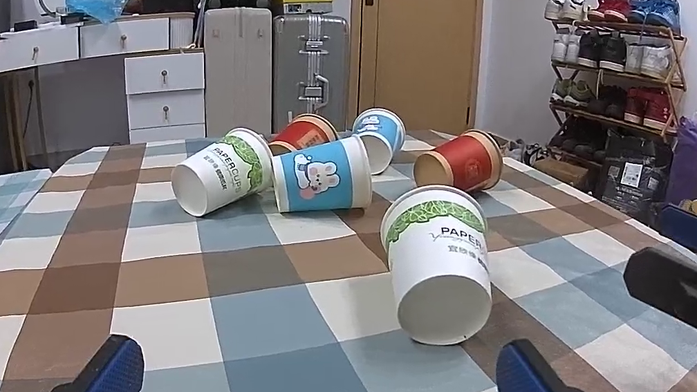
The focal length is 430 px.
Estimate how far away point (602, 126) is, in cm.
166.4
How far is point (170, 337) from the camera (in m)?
0.228
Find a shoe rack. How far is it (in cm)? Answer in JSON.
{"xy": [673, 83], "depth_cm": 120.1}
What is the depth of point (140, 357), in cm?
10.8
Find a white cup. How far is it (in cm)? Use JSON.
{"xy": [435, 229], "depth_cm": 23.7}
